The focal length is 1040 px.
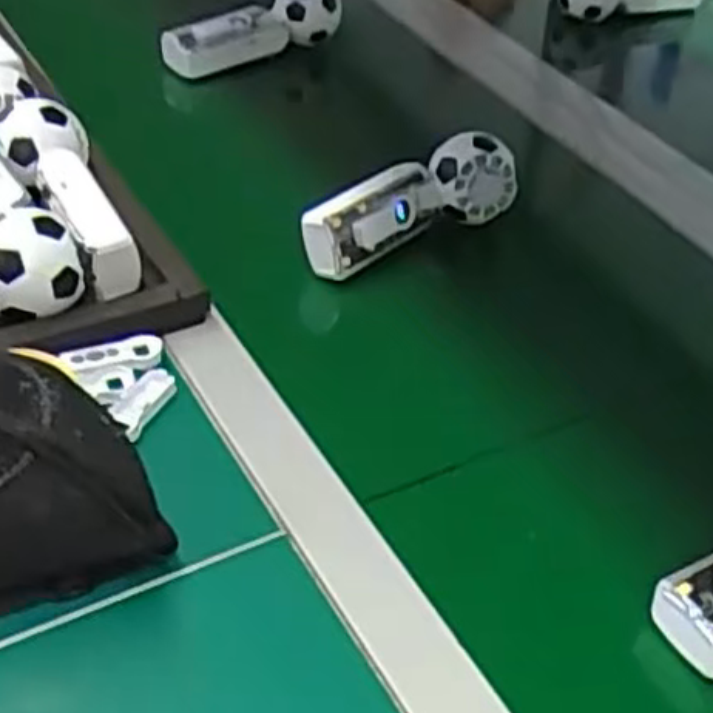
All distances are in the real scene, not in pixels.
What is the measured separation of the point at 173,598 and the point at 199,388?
6.02 inches

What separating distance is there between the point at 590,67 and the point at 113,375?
0.740 meters

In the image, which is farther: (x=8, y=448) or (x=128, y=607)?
(x=128, y=607)

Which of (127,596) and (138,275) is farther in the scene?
(138,275)

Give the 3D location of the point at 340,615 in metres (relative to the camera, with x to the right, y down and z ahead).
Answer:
(-0.007, 0.120, 0.487)

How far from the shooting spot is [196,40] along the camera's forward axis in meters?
0.928

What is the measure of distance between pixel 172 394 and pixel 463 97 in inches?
23.41

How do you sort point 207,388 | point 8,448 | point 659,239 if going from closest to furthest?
point 8,448 < point 207,388 < point 659,239

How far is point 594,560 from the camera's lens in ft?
3.092

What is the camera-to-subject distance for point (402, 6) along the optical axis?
3.971 ft

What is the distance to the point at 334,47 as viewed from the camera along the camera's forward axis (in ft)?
3.312

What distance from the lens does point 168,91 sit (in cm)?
96.4

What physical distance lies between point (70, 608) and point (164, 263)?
255 millimetres

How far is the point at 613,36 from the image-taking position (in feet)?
3.660

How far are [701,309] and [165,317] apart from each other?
848mm

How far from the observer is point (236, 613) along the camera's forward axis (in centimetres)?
48.9

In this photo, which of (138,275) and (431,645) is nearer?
(431,645)

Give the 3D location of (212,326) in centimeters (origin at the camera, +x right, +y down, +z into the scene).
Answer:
(-8.8, -1.9, 64.2)

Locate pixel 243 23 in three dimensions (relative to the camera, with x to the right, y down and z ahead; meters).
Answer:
(-0.104, -0.305, 0.957)

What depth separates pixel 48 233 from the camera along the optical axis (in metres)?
0.600

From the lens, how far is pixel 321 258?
690 mm

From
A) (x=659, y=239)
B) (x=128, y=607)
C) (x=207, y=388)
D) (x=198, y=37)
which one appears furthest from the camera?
(x=659, y=239)

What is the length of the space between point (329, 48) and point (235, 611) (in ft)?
2.187
